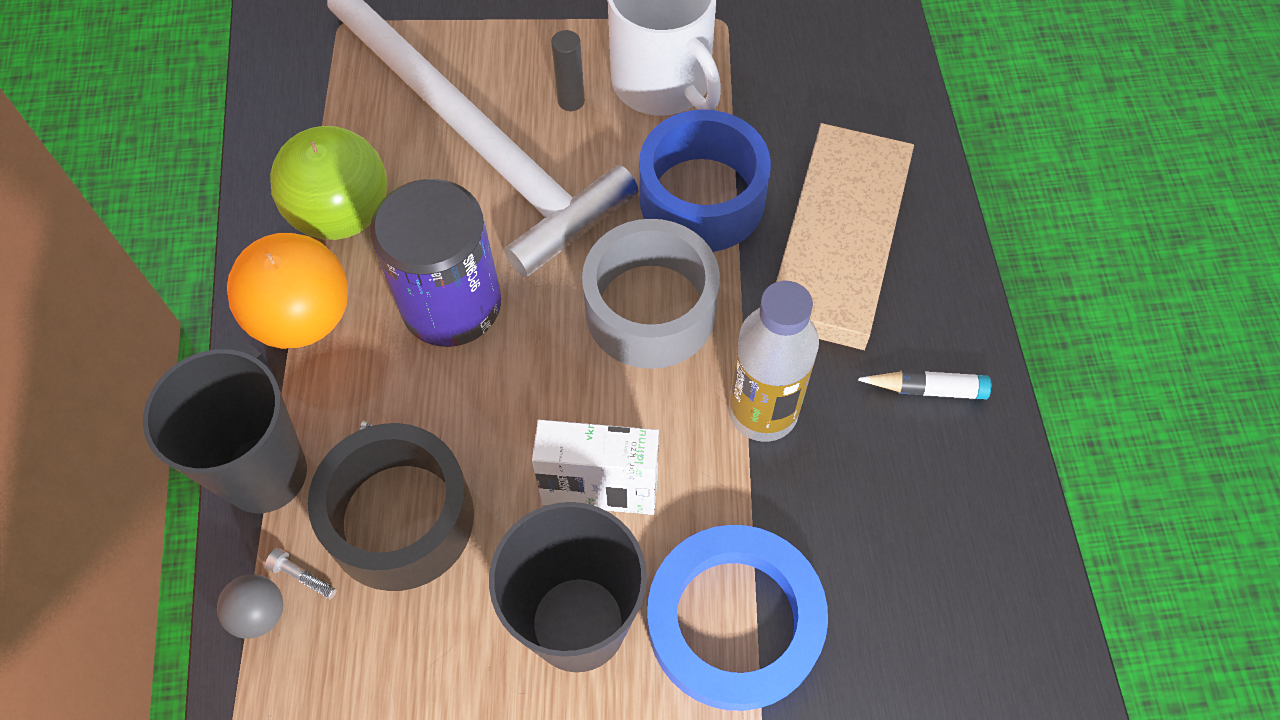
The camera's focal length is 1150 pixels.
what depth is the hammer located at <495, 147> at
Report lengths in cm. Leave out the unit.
87.8
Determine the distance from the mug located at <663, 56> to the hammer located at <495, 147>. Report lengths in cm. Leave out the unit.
14.5
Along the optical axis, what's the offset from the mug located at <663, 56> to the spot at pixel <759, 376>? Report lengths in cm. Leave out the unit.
-15.0
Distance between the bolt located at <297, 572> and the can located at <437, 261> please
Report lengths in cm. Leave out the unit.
22.1
